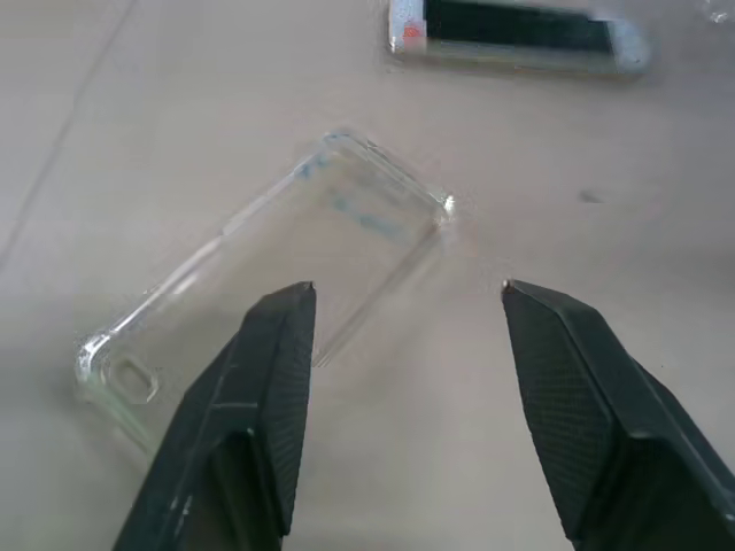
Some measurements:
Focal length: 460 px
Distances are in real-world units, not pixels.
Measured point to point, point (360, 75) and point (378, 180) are 2.3 in apart.
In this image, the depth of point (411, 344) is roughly 5.8 in.
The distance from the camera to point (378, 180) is 7.1 in.
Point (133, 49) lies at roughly 7.7 in from the camera.
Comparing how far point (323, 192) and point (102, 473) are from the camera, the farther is point (323, 192).
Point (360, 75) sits 7.9 in from the camera.
